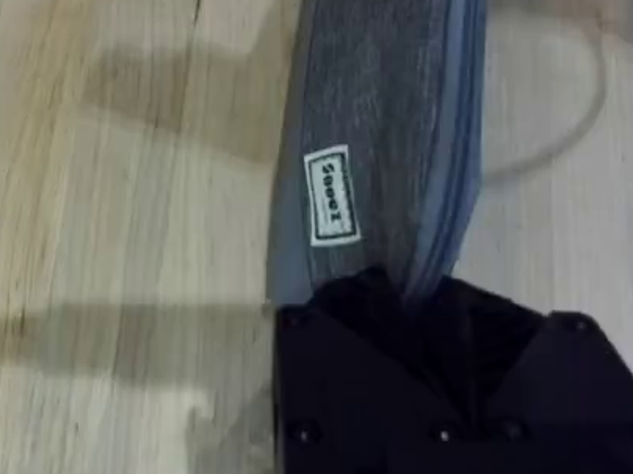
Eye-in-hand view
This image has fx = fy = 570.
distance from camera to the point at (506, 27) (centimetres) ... 31
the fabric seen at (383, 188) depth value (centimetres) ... 20
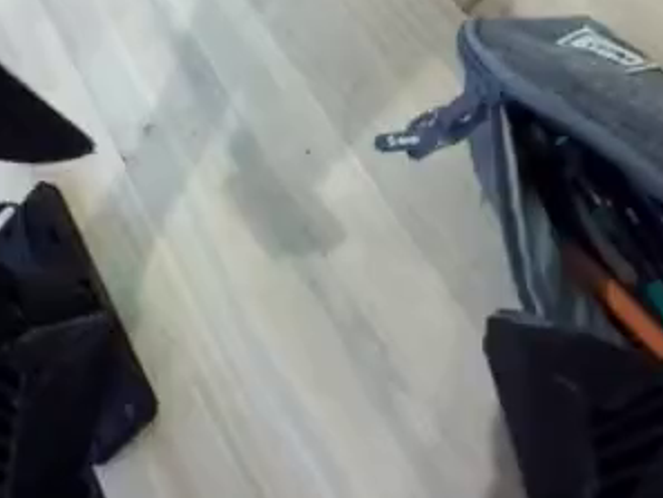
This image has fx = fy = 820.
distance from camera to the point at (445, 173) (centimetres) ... 42
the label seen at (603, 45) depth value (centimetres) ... 35
